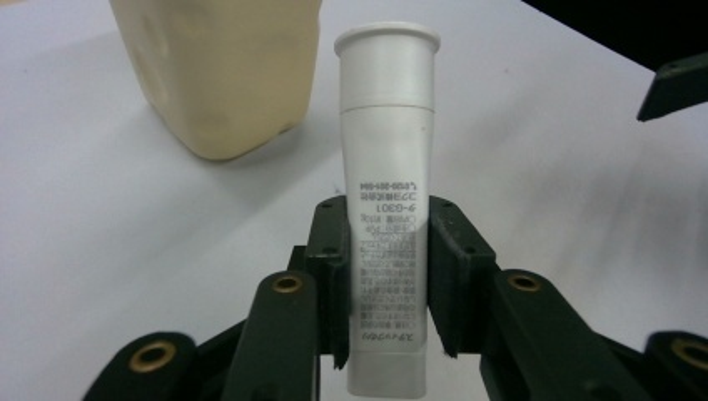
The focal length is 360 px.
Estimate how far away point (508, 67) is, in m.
0.35
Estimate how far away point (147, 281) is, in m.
0.17
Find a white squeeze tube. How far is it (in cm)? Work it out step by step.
Pixel: (386, 50)
Endpoints: (348, 209), (428, 209)
Size in pixels = 428 − 348 = 80 px
Actual size ≈ 1.8 cm
Depth = focal length × actual size / size in pixels = 360 × 1.8 / 80 = 8.1 cm
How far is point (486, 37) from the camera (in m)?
0.37
